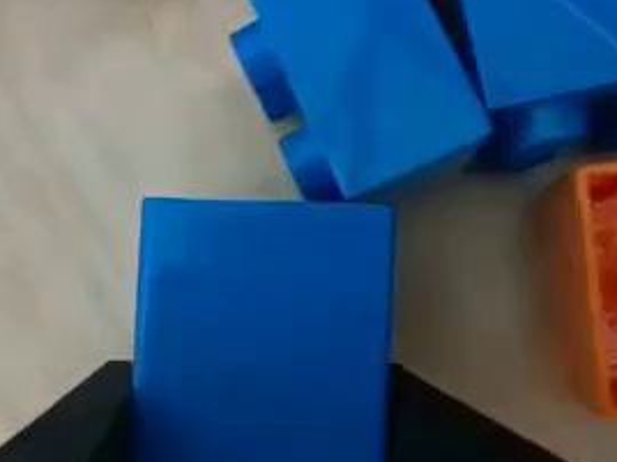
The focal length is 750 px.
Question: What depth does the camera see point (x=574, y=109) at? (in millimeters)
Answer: Its depth is about 99 millimeters.

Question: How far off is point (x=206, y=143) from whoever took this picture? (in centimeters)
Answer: Estimated at 12.7 centimeters.

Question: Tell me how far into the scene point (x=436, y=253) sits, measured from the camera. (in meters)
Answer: The depth is 0.123 meters.

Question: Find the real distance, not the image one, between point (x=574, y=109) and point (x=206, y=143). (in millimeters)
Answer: Straight line: 57 millimeters.

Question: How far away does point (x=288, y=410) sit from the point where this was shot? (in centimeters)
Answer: It's roughly 9.1 centimeters from the lens.

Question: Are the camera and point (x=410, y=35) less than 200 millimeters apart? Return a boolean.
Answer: True

